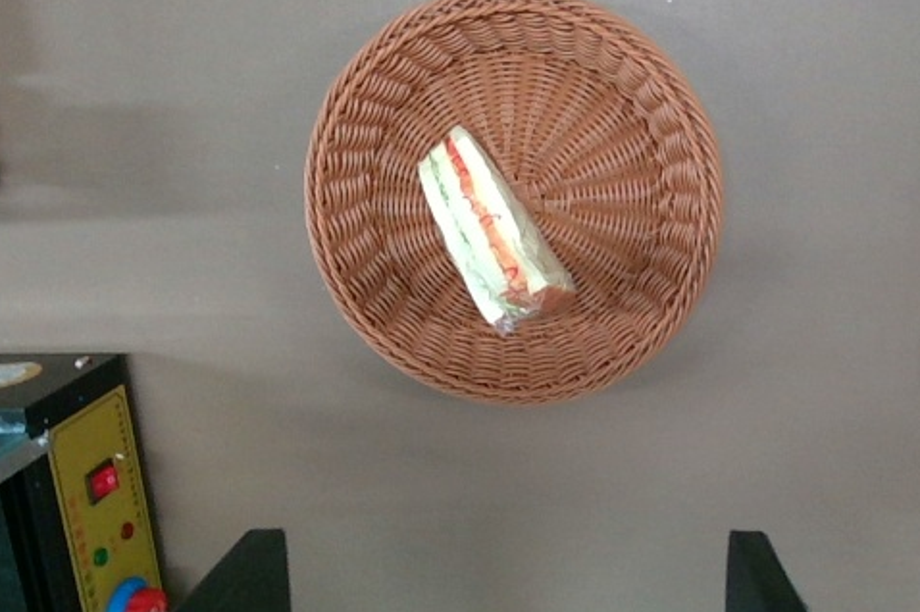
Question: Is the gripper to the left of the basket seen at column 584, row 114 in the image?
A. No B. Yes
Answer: B

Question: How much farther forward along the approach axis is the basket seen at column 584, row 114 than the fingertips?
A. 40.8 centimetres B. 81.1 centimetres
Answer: A

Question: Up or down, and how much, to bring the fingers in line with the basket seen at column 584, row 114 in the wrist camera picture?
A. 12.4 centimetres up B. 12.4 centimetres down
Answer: A

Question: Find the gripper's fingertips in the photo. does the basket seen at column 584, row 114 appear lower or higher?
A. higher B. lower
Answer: A

